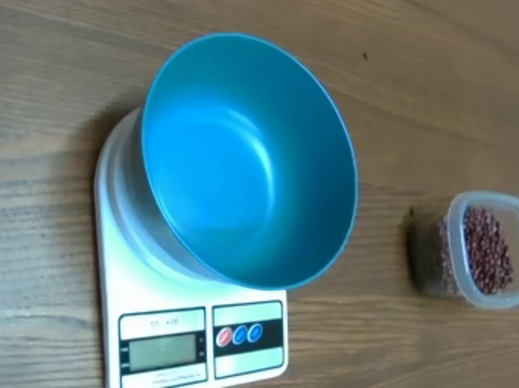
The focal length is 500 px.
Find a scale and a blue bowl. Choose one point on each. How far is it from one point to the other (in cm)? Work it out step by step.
Scale: pixel (195, 326), depth ≈ 36.1 cm
Blue bowl: pixel (248, 157), depth ≈ 38.1 cm
Gap in the image plane ≈ 13.3 cm
Depth gap = 38.1 - 36.1 = 2.0 cm
Total distance = √(gap in the image plane² + depth gap²) = √(13.3² + 2.0²) = 13.4 cm
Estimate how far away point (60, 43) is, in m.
0.356
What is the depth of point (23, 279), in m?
0.319
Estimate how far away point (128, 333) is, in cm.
33.2
